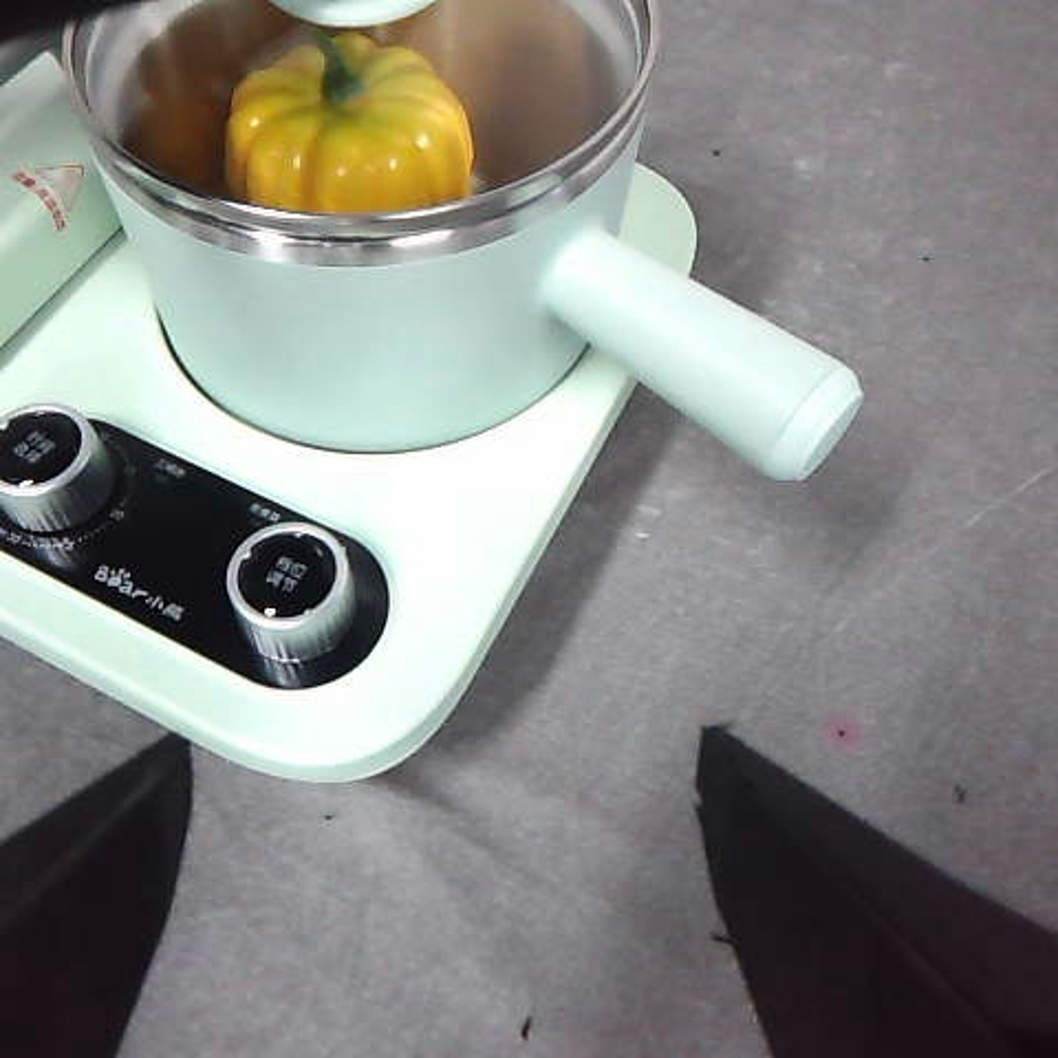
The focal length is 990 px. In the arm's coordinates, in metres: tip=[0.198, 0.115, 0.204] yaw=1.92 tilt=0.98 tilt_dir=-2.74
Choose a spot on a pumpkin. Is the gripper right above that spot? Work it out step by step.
Pumpkin: pixel (347, 115)
Where the gripper would land: (491, 1019)
Error right in the image: about -0.036 m
Error up in the image: about 0.235 m
Image right, in the arm's axes = (cos(yaw), sin(yaw)) = (cos(1.92), sin(1.92)) = (-0.342, 0.940)
Image up, in the arm's axes = (-sin(yaw), cos(yaw)) = (-0.940, -0.342)
Move = error right * image right + error up * image up = -0.036 * (-0.342, 0.940) + 0.235 * (-0.940, -0.342) = (-0.209, -0.114) m
Goal = tip + move = (0.198, 0.115) + (-0.209, -0.114) = (-0.011, 0.001) m
Distance to move = sqrt((-0.209)^2 + (-0.114)^2) = 0.238 m
Lined up (within 0.02 m)? 0.238 >= 0.02, so no
